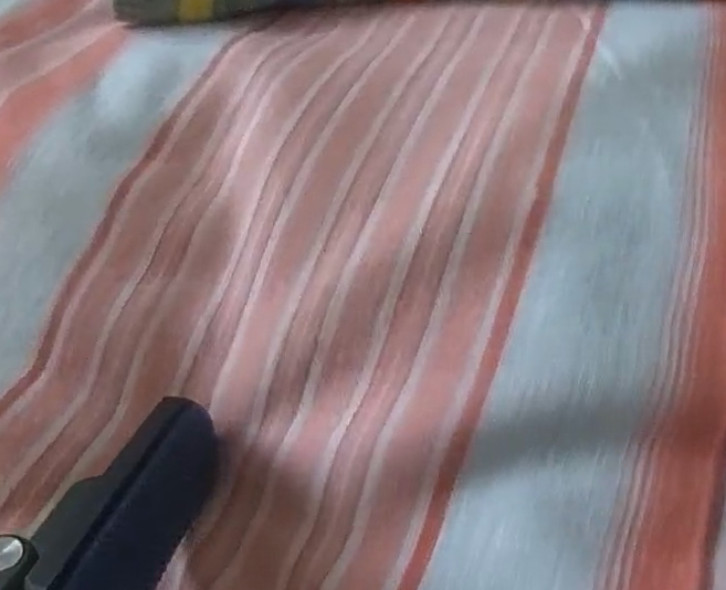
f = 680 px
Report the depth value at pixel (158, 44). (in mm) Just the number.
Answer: 173
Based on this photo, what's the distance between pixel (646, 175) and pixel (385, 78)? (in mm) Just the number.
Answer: 66
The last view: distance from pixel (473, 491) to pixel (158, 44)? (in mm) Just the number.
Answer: 140
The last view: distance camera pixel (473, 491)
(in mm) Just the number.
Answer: 106
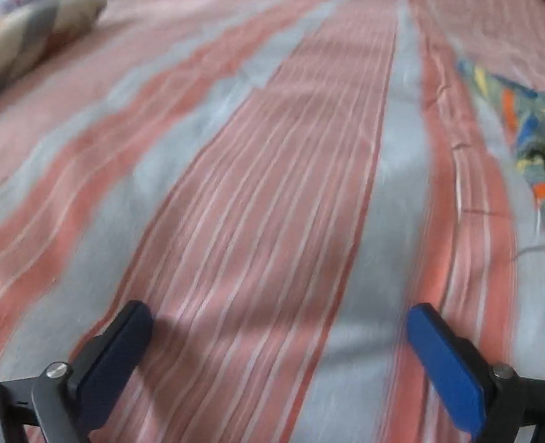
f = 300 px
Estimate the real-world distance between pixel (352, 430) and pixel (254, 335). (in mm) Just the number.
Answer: 49
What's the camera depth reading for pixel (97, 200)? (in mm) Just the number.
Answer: 135
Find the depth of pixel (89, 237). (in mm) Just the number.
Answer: 122
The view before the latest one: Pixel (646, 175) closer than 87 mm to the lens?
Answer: no
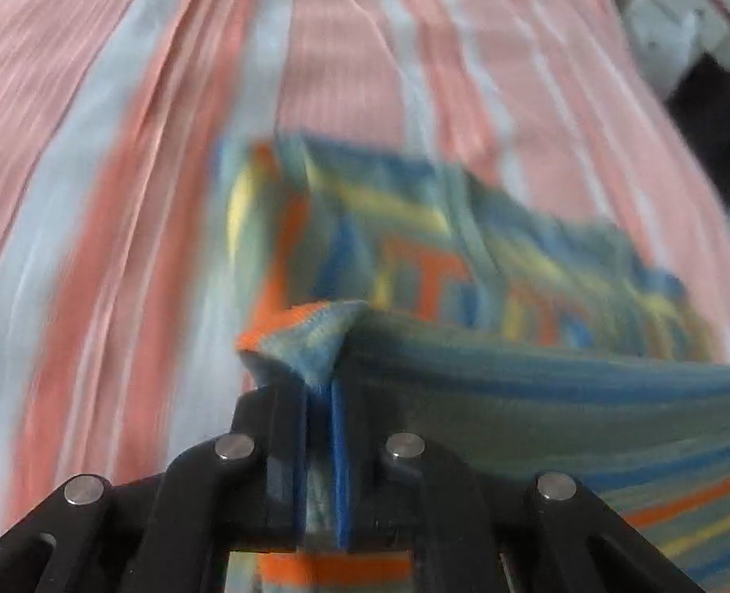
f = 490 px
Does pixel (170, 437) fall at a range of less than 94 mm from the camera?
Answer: no
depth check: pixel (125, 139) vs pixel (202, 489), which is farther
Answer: pixel (125, 139)
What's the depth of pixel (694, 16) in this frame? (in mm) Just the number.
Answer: 1198
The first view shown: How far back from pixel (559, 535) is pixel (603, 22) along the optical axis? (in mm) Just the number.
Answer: 66
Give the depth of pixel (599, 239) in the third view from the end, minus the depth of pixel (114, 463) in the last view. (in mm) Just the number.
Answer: -46
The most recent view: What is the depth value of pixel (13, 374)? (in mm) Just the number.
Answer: 165
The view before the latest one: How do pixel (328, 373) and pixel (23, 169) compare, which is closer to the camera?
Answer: pixel (328, 373)
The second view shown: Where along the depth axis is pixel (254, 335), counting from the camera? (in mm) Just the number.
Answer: 104
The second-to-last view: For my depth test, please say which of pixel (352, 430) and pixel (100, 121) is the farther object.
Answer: pixel (100, 121)
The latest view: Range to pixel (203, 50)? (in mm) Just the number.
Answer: 282
